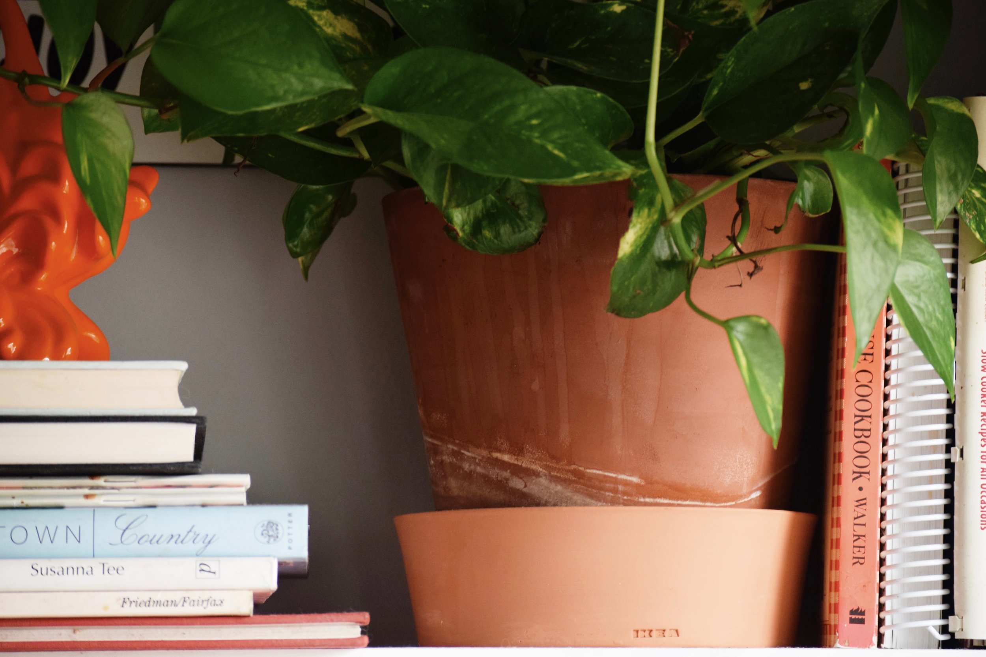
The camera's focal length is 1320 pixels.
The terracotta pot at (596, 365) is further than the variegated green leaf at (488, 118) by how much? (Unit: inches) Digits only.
4.9
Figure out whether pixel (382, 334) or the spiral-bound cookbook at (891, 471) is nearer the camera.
spiral-bound cookbook at (891, 471)
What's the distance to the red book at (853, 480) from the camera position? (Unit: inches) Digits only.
25.0
